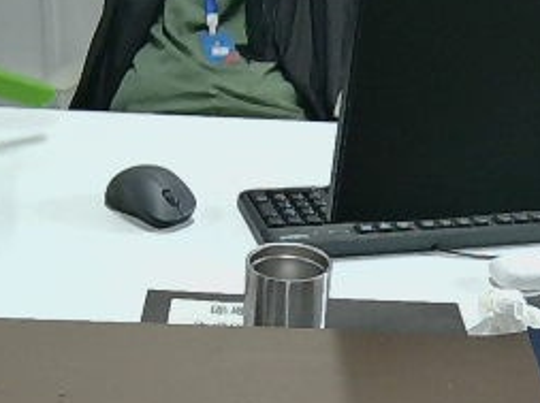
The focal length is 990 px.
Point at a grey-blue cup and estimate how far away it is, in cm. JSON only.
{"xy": [287, 276], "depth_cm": 66.7}
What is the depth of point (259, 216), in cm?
96.3
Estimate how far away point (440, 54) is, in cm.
62.2
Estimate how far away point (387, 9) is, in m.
0.594
